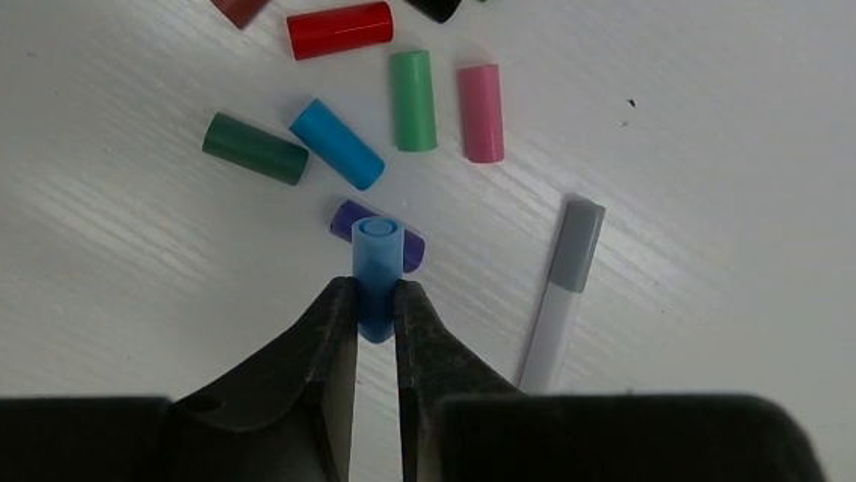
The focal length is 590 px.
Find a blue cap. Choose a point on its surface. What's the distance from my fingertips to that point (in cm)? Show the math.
Where the fingertips would meet: pixel (376, 290), depth ≈ 14.9 cm
Blue cap: pixel (326, 135), depth ≈ 17.6 cm
Forward = object depth - fingertip depth = 17.6 - 14.9 = 2.7 cm
Right of the fingertips ≈ -1.6 cm
Down from the fingertips ≈ -4.3 cm
Straight-line distance = √(forward² + right² + down²) = √(2.7² + (-1.6)² + (-4.3)²) = 5.3 cm
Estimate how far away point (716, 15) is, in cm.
19.6
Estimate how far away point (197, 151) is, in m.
0.179
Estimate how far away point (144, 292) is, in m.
0.187
